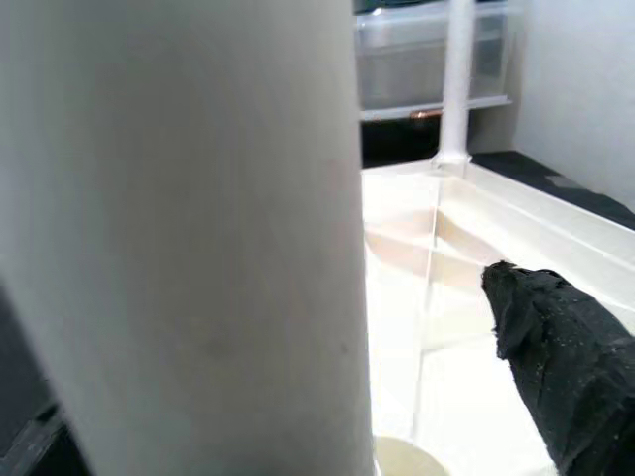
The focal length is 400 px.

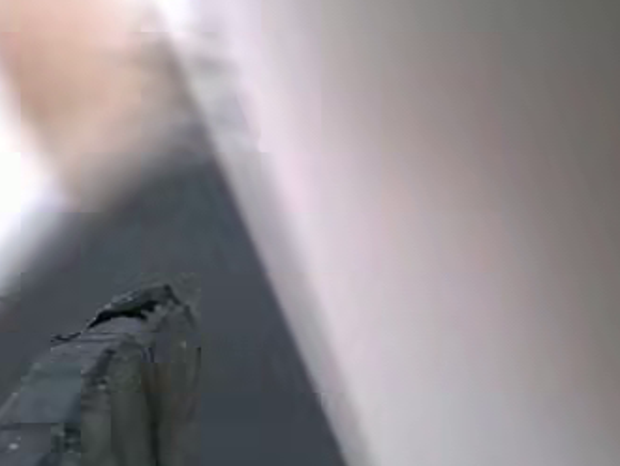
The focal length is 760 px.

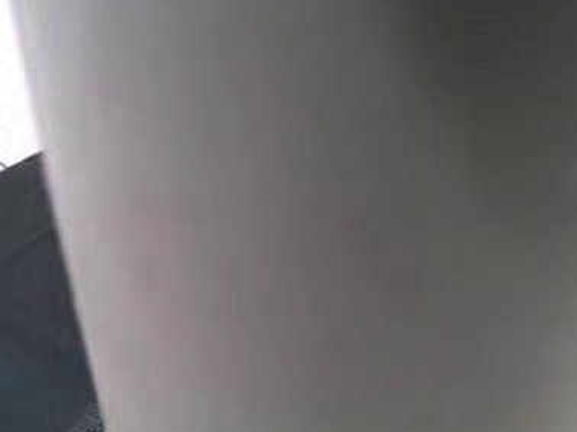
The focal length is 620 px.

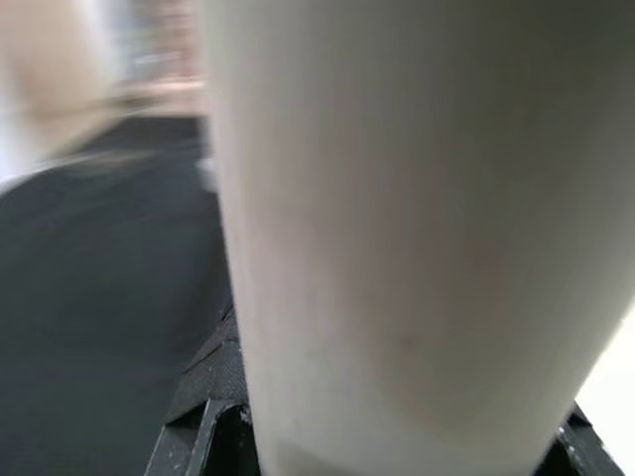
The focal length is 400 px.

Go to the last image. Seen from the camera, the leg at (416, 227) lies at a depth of 1.7 inches.
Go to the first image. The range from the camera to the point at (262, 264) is 2.1 inches.
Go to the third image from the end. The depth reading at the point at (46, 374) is 3.1 inches.
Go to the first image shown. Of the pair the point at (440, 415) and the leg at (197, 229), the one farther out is the point at (440, 415).
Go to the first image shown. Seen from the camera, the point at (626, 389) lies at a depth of 2.4 inches.
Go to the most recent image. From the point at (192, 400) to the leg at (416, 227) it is 1.8 inches.
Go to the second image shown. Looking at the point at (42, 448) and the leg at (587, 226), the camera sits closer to the leg at (587, 226).
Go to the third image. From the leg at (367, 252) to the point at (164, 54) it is 0.8 inches.
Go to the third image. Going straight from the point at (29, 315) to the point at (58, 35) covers 17.2 inches.
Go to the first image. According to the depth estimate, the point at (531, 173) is 21.9 inches from the camera.
